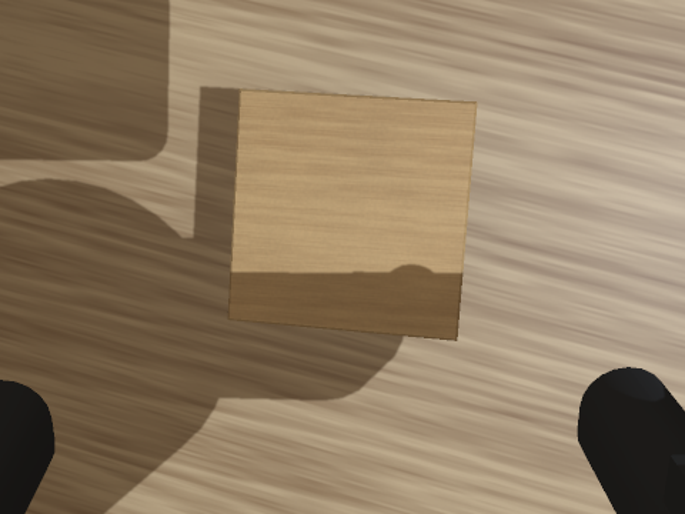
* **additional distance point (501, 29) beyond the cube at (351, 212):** 4.2 cm
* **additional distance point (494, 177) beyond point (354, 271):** 4.6 cm
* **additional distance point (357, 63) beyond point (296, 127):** 4.9 cm
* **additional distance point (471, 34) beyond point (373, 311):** 4.2 cm
